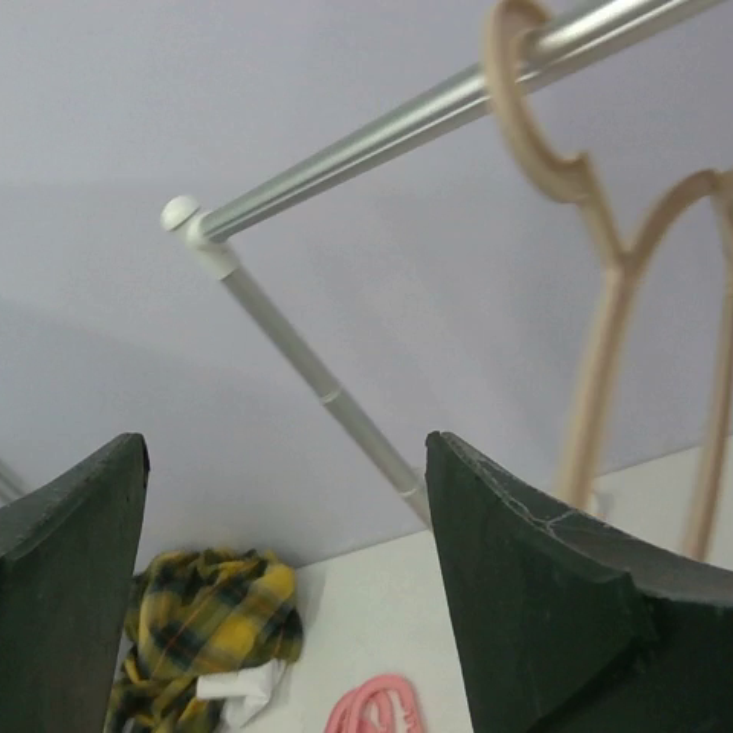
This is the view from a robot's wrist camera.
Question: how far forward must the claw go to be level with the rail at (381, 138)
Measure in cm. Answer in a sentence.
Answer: The forward distance from the fingertips along the approach axis to the rail at (381, 138) is 19.0 centimetres.

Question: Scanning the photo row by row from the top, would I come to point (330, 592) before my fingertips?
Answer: No.

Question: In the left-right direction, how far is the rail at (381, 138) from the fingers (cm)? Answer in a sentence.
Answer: Taken left-right from the claw, the rail at (381, 138) is located 4.2 centimetres to the right.

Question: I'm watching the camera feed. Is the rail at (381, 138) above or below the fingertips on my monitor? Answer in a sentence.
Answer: The rail at (381, 138) appears above the fingertips in the picture.

